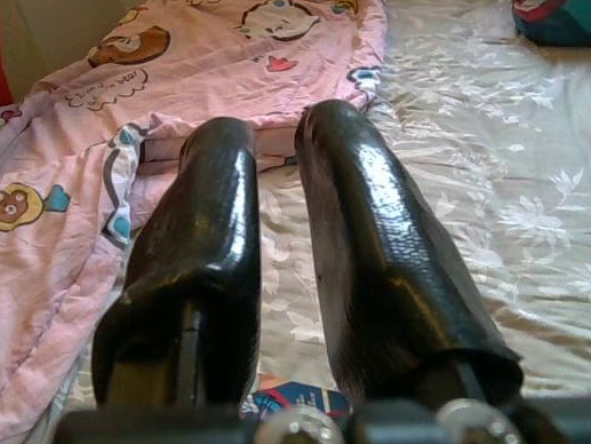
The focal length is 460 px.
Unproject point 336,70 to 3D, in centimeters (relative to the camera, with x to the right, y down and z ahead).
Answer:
(7.3, -27.5, 82.5)

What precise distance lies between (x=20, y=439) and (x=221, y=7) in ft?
3.087

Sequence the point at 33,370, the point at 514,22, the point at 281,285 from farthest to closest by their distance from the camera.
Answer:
the point at 514,22, the point at 281,285, the point at 33,370

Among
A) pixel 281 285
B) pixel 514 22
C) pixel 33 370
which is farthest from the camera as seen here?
pixel 514 22

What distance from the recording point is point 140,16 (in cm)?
101.4

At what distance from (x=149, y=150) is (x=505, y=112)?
1.881 ft

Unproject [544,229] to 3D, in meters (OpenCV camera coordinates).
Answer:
(0.307, 0.009, 0.584)

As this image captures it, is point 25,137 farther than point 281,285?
Yes

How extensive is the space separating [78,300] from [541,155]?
65.2 cm

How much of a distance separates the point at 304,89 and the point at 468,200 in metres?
0.335

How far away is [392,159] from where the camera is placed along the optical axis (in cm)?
8.0

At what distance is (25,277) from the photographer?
1.567 ft

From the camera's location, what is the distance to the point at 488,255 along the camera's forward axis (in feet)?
1.815

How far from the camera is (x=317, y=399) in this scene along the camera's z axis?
0.416m

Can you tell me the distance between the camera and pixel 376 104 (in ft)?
2.599

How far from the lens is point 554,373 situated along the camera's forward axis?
45.0 cm

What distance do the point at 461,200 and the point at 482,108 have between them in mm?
244

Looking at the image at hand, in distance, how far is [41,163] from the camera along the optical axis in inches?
25.16

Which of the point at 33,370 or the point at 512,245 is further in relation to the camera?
the point at 512,245

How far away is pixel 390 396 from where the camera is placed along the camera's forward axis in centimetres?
8.2

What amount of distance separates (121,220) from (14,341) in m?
0.168

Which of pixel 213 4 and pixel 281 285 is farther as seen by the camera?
pixel 213 4

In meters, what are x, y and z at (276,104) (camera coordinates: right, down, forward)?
(-0.034, -0.195, 0.753)
